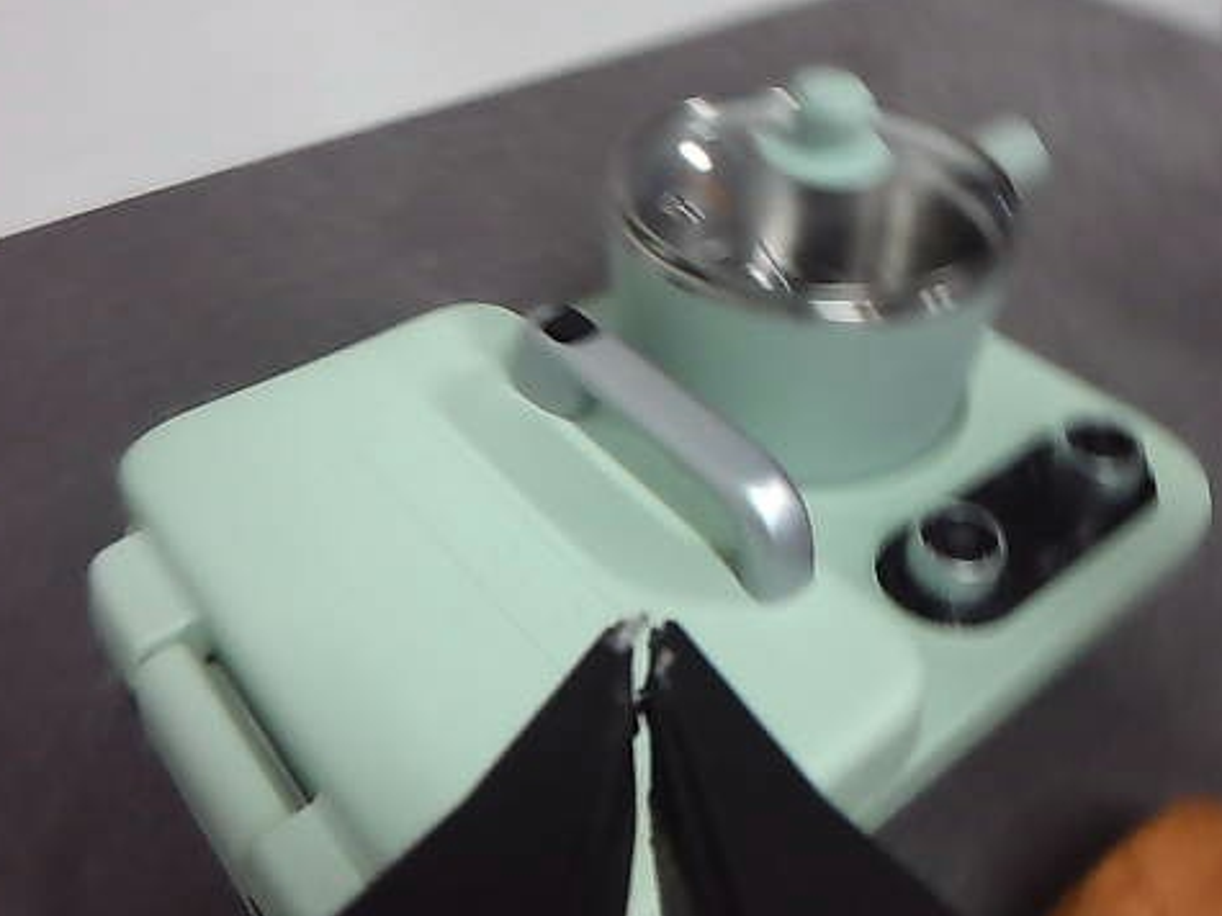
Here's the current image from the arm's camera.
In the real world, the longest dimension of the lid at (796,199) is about 16 centimeters.
